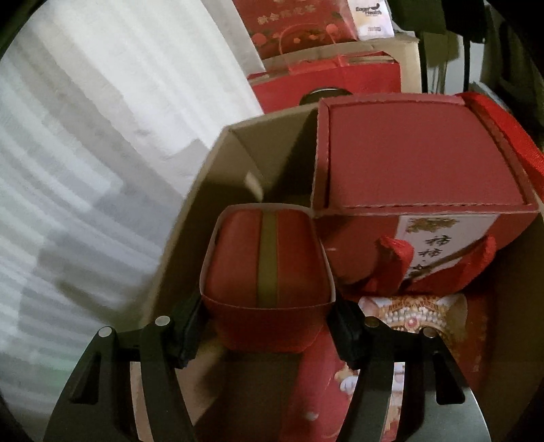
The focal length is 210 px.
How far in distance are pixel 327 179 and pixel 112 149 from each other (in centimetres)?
19.7

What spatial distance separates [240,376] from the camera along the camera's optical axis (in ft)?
0.517

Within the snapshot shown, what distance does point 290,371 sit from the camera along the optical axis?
146mm

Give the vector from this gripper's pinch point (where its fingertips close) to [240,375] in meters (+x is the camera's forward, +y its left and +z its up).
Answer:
(0.029, 0.026, -0.104)

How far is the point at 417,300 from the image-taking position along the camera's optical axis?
4.32 inches

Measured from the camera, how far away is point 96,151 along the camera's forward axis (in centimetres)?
14.6

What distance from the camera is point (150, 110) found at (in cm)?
14.0

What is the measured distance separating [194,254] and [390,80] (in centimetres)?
43.0

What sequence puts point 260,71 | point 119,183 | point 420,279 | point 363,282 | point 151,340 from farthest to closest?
point 260,71 → point 119,183 → point 363,282 → point 420,279 → point 151,340

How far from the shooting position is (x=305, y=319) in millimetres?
84

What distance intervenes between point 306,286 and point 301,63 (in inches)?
17.37

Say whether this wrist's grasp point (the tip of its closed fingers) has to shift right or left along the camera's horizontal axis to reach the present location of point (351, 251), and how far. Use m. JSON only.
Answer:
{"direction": "right", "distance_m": 0.042}

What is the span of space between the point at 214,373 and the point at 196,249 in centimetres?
11.1

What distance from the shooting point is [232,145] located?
0.561 ft

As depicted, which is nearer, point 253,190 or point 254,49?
point 253,190

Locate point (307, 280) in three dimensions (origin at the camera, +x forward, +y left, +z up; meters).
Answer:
(0.085, -0.017, -0.023)

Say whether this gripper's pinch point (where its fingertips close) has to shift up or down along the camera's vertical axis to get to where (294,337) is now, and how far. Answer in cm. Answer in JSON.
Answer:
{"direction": "down", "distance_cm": 2.0}

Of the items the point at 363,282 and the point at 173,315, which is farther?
the point at 363,282

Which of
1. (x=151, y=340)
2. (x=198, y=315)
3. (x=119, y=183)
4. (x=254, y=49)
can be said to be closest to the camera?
(x=151, y=340)

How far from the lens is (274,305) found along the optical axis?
7.9cm

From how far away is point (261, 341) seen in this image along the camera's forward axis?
0.095 meters

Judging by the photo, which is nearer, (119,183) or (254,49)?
(119,183)

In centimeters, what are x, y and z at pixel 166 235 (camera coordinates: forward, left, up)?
(26.3, 13.7, -1.4)

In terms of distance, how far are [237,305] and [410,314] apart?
11.6cm

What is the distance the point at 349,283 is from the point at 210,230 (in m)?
0.111

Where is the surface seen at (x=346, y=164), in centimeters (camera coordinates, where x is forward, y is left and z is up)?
(9.0, -3.7, 2.8)

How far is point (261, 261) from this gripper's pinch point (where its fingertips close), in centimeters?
4.4
